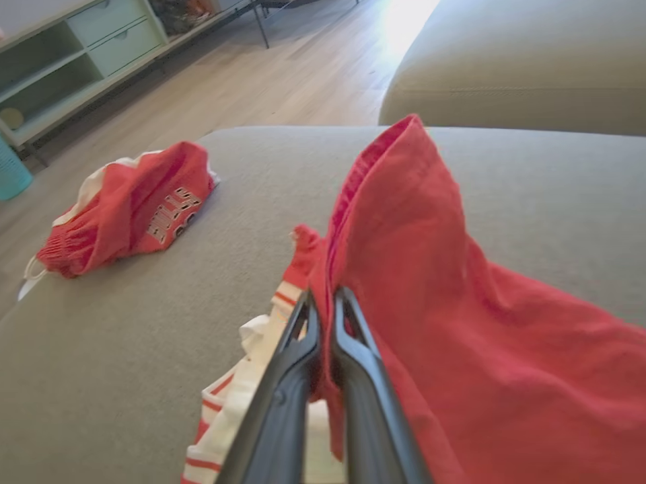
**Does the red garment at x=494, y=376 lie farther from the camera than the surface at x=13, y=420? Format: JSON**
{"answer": false}

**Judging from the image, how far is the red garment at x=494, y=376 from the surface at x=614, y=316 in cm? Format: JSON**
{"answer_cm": 9.0}

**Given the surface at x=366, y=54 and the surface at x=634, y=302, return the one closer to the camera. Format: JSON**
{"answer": "surface at x=634, y=302"}

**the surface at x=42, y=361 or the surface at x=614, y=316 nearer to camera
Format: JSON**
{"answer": "surface at x=614, y=316"}

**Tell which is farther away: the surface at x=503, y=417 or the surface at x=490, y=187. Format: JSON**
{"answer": "surface at x=490, y=187"}

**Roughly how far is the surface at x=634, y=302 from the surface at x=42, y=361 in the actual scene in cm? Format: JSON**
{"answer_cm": 45.3}

